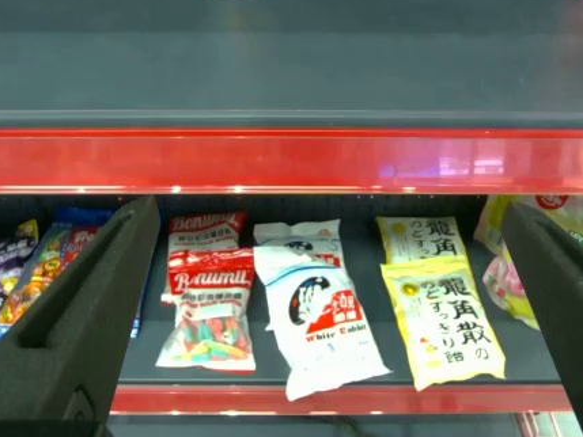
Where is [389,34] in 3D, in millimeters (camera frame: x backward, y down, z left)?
(-324, -132, -70)

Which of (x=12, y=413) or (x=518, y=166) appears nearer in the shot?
(x=12, y=413)

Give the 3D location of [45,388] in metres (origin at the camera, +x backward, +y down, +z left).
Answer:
(-0.074, 0.028, 0.041)

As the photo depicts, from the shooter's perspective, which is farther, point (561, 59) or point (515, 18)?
point (515, 18)

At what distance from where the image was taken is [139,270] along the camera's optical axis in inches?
4.66

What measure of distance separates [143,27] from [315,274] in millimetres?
329

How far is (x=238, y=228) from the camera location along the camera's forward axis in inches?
25.77

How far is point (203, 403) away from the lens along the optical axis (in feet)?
1.686

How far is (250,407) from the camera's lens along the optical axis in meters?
0.516

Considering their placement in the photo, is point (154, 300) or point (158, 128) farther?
point (154, 300)

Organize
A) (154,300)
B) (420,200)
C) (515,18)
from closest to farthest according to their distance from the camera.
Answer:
(515,18) < (154,300) < (420,200)

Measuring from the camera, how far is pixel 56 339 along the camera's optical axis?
8.5 centimetres

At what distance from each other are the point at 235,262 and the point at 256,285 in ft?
0.138

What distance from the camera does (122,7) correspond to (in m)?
0.367

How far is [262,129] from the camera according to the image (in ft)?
0.816

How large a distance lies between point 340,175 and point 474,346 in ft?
1.259

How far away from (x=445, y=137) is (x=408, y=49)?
0.093 meters

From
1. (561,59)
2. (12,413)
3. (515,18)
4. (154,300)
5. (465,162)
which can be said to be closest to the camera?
(12,413)

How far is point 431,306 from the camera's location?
1.849 feet

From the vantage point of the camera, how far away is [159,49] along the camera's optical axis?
31.0 centimetres

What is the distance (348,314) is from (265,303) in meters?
0.116

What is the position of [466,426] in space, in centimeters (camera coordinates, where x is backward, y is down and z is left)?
(-80.9, 38.7, -32.4)

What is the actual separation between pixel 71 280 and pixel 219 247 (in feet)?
1.747
